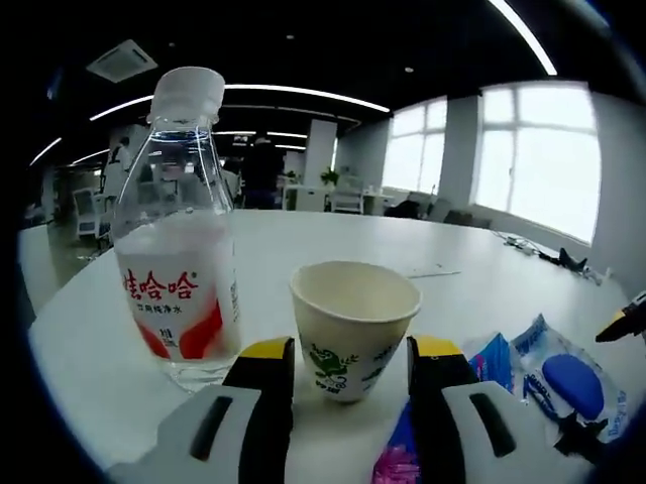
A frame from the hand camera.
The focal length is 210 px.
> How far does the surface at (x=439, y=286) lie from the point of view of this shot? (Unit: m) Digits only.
0.314
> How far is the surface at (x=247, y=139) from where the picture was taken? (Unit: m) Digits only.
2.559
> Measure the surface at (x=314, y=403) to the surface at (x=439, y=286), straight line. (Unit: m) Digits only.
0.267
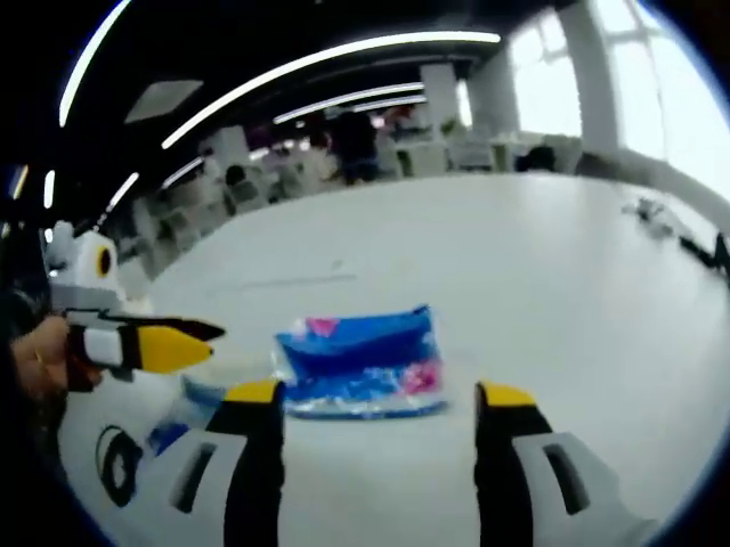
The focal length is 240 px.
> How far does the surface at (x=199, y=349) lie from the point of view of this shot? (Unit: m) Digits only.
0.109
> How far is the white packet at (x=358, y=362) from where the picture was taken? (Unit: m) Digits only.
0.181
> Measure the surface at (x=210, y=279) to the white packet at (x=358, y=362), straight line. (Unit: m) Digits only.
0.426
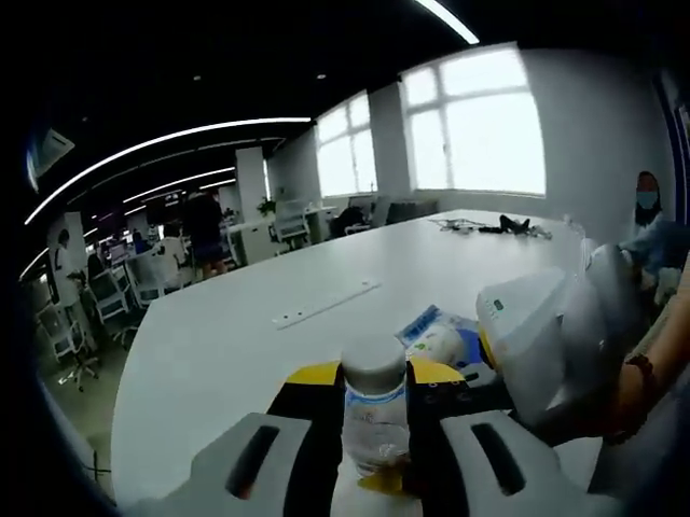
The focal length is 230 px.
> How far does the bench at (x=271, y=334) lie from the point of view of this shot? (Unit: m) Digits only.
0.424
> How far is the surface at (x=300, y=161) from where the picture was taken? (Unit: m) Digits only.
4.819
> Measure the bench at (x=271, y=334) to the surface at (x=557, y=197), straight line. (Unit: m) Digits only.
2.407
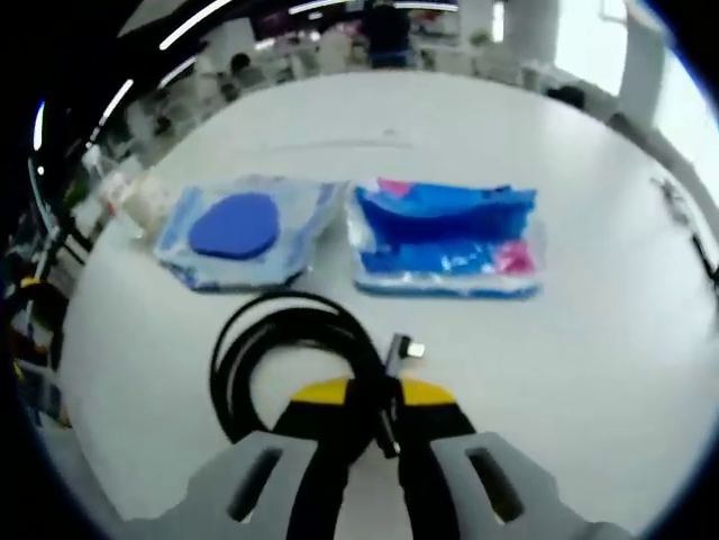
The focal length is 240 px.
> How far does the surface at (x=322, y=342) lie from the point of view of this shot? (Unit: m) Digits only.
0.135
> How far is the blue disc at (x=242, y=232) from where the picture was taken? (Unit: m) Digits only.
0.181
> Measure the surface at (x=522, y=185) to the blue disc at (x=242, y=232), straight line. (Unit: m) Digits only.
0.278
